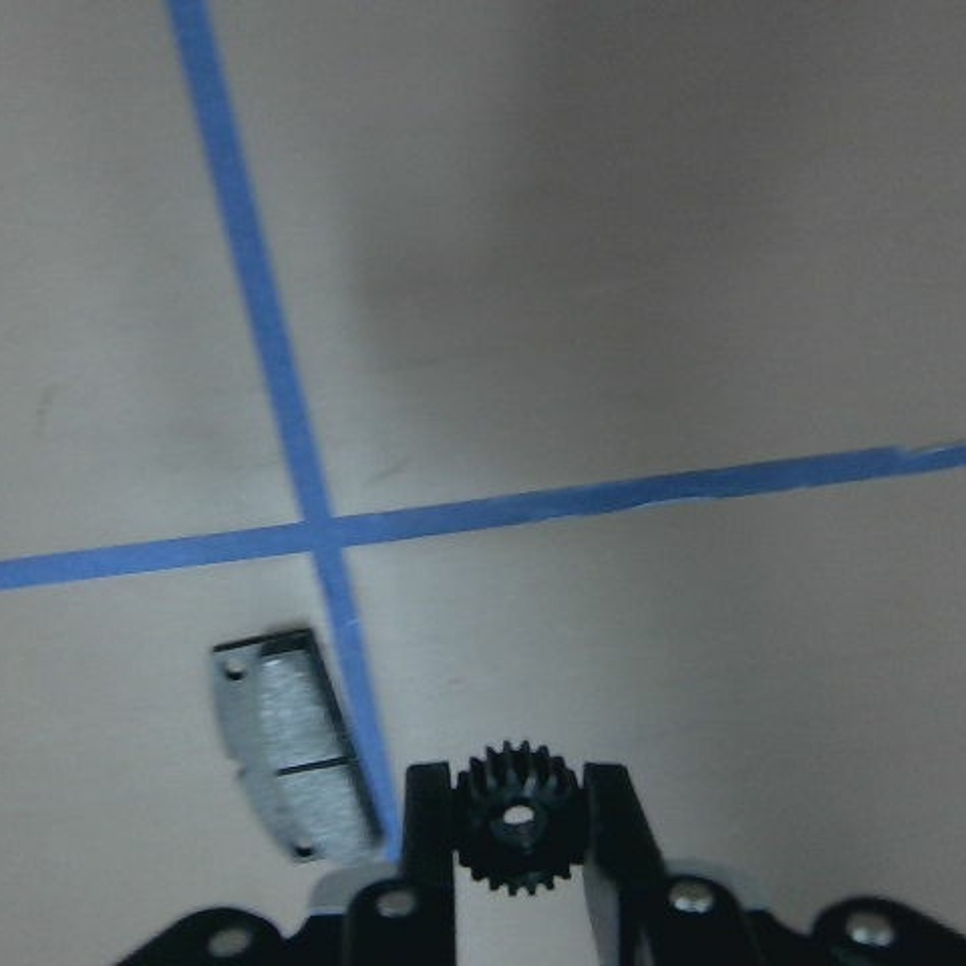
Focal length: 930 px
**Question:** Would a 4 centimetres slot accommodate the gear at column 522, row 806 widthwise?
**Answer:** Yes.

